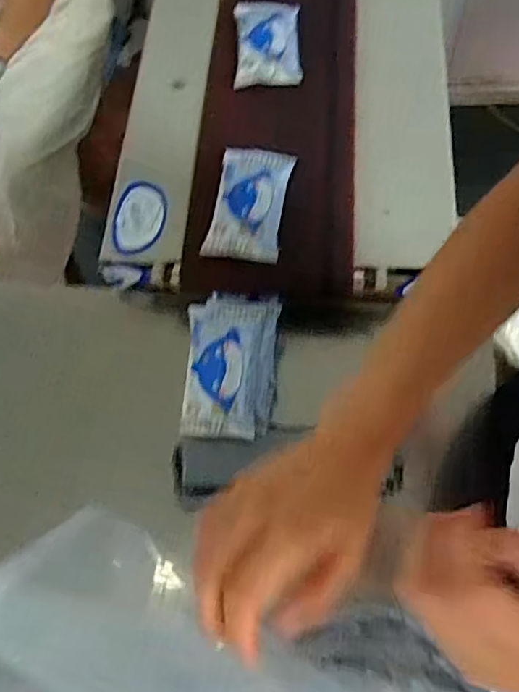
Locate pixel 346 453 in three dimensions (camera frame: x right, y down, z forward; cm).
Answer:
(5.2, 6.1, 34.5)

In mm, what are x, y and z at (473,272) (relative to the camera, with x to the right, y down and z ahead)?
(149, -53, 392)

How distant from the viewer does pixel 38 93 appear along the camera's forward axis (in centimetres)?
97.3

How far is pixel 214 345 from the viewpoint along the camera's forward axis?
64.2 cm

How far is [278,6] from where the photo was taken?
2.505 feet

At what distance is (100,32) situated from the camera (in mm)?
977

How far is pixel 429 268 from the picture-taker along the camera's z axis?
391mm

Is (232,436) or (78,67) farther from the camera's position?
(78,67)

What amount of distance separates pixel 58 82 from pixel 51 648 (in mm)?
912

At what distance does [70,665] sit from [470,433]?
1.330ft

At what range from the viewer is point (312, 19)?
0.986 metres

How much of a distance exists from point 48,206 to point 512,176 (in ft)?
2.795

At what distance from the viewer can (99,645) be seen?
397 millimetres

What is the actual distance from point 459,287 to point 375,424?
0.383 ft

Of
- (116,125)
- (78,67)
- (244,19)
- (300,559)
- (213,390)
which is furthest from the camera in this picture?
(116,125)

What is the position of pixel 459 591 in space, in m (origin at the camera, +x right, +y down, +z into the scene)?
(0.076, 0.091, 0.224)

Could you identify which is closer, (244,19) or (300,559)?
(300,559)

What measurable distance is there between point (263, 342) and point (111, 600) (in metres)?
0.309

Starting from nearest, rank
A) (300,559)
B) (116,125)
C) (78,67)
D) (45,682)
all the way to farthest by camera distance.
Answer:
(300,559) < (45,682) < (78,67) < (116,125)

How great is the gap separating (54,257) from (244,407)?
0.614 m

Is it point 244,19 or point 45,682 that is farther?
point 244,19

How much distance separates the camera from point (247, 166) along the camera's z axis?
26.78 inches

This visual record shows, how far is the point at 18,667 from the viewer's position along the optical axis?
40.1 cm
